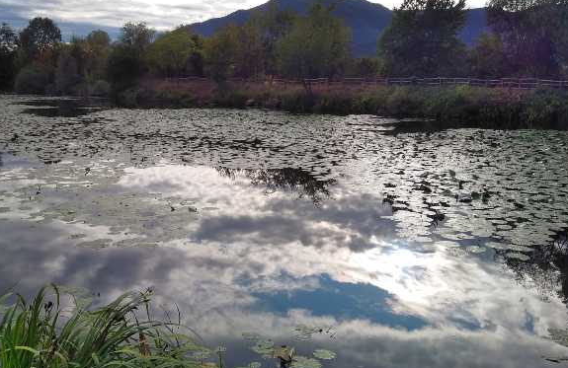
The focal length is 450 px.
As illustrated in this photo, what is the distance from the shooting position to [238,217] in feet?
32.7

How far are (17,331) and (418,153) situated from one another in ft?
55.3

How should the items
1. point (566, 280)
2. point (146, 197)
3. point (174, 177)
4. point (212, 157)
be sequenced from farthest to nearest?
point (212, 157), point (174, 177), point (146, 197), point (566, 280)

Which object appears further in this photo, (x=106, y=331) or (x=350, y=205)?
(x=350, y=205)

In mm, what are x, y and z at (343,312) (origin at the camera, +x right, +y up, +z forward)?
(775, -1693, 6034)

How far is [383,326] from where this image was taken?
5.74 meters

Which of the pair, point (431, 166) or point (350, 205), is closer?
point (350, 205)

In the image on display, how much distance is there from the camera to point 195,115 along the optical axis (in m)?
33.6

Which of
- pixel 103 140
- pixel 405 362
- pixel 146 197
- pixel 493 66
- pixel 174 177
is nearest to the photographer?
pixel 405 362

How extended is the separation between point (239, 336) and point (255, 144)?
47.9 ft

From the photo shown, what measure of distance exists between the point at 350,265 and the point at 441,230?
2.59 meters

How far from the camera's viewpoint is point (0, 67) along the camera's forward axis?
7268 cm

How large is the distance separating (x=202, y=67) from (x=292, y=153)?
49.4 m

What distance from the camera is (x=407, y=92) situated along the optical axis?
3814cm

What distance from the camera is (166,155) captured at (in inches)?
651

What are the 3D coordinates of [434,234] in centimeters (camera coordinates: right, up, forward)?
(289, -97, 897)

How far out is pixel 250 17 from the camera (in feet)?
242

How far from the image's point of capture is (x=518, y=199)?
11313 mm

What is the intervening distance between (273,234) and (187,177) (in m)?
5.25

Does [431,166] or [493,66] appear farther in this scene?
[493,66]

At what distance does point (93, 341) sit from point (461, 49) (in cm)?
5107

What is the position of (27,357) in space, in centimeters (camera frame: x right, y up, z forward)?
(-177, -120, 301)

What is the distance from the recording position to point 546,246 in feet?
27.9
